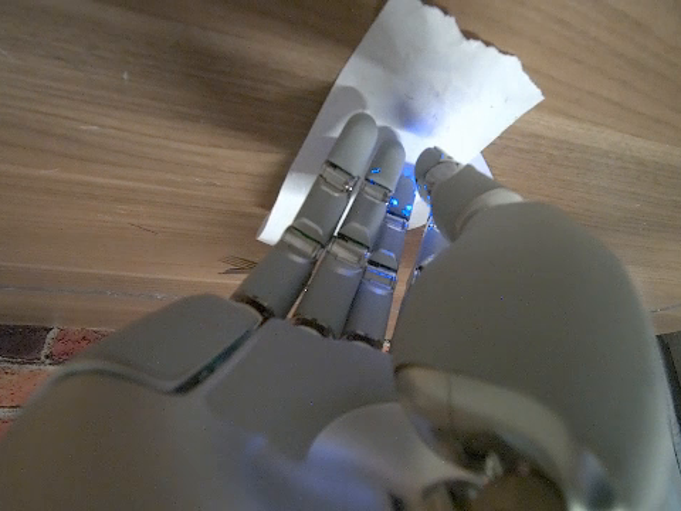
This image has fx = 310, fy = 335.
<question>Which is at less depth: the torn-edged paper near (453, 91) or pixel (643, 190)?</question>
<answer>The torn-edged paper near (453, 91)</answer>
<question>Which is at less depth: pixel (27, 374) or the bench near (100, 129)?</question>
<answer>The bench near (100, 129)</answer>
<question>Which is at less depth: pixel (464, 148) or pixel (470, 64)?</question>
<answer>Pixel (470, 64)</answer>
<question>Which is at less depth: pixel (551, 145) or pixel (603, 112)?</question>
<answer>Pixel (603, 112)</answer>
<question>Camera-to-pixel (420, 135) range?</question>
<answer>6.1 inches</answer>
